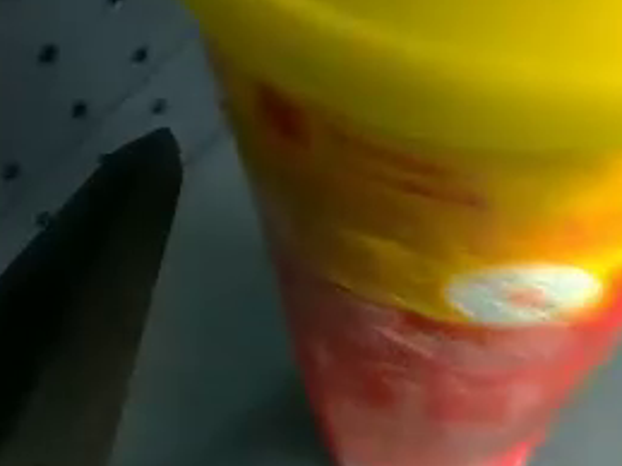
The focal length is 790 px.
Q: What is the distance between point [224, 308] and point [30, 154], measured point to point, in cm?
A: 7.9 cm.
Q: What's the camera depth reading for point [30, 154], in cm?
A: 24.5 cm.
Q: So how far is point [620, 378] from point [157, 200], in cm?
A: 18.6 cm.
